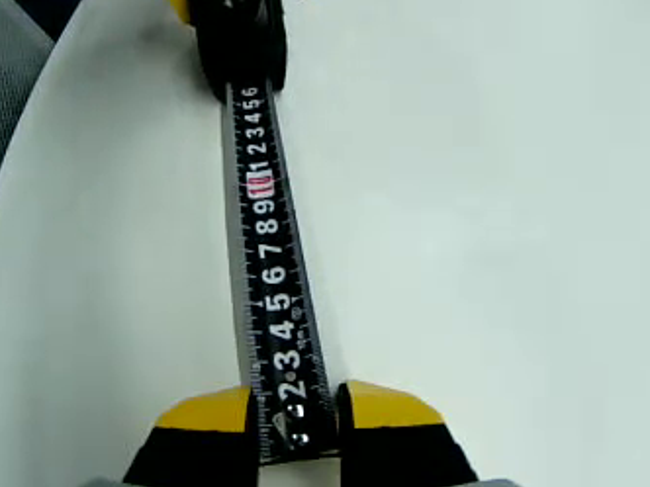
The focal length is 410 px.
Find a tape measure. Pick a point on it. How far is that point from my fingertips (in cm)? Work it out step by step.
Where the fingertips would meet: pixel (313, 383), depth ≈ 12.5 cm
Tape measure: pixel (292, 392), depth ≈ 11.6 cm
Forward = object depth − fingertip depth = 11.6 − 12.5 = -0.9 cm
Right of the fingertips ≈ -0.7 cm
Down from the fingertips ≈ -0.1 cm
Total distance = √(forward² + right² + down²) = √((-0.9)² + (-0.7)² + (-0.1)²) = 1.1 cm
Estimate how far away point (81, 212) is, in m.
0.177
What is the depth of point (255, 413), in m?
0.099
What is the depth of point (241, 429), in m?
0.080
